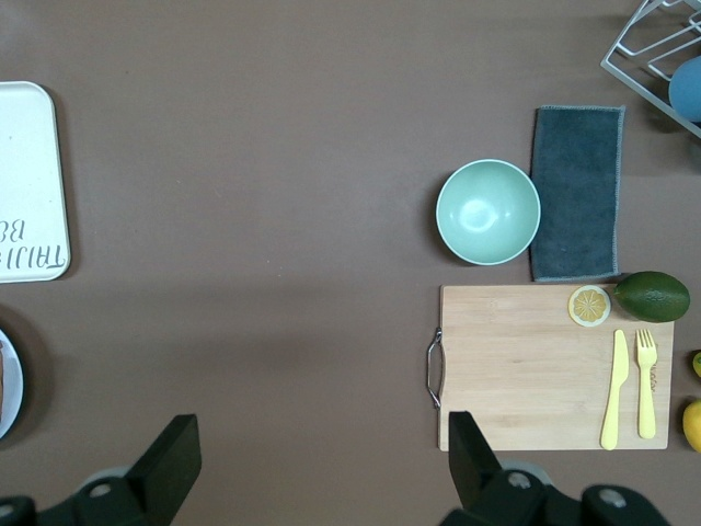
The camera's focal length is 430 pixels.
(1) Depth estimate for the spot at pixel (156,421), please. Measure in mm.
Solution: approx. 603mm
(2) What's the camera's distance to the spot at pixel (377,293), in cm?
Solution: approx. 59.2cm
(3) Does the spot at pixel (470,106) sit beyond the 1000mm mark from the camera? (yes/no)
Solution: no
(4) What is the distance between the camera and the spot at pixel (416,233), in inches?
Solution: approx. 23.1in
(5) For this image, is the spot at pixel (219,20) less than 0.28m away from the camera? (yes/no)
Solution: no
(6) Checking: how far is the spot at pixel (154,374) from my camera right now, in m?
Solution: approx. 0.598m
